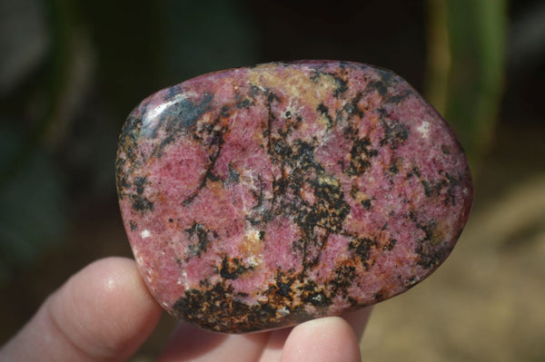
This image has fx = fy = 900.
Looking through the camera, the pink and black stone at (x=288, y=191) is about 18.1 centimetres away.
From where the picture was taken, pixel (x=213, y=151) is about 18.1 centimetres away.
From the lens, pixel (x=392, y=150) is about 18.0 centimetres away.
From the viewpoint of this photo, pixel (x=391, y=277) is 18.1 centimetres away.
